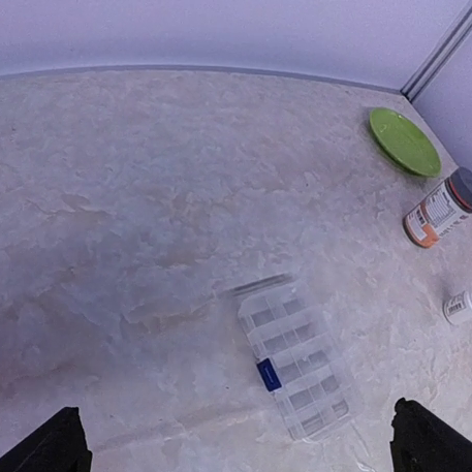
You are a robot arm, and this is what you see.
Annotating this image, I draw a line starting at the gripper and ending at the lid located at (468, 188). Does it head right or left? Format: JSON -> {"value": "right"}
Moving sideways at a steady speed, the lid would exit the picture slowest by heading which way, left or right? Format: JSON -> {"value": "left"}
